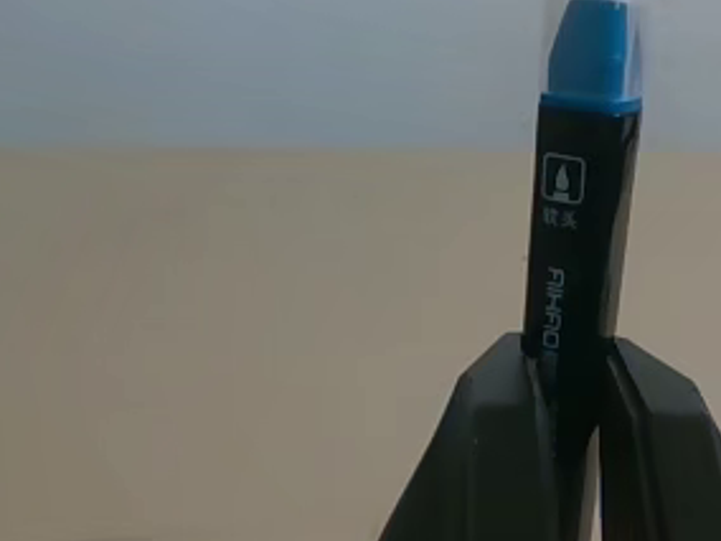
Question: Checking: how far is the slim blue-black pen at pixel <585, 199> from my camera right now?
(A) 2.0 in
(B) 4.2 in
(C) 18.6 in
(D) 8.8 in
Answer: (B) 4.2 in

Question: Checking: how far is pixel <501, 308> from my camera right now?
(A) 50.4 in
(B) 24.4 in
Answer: (B) 24.4 in

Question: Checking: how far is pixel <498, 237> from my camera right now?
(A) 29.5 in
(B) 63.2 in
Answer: (A) 29.5 in

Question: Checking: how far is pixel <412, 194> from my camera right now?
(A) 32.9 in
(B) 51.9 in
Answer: (A) 32.9 in

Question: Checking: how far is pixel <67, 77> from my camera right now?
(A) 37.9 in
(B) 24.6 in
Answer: (A) 37.9 in

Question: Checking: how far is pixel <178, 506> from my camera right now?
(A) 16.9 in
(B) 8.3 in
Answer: (A) 16.9 in

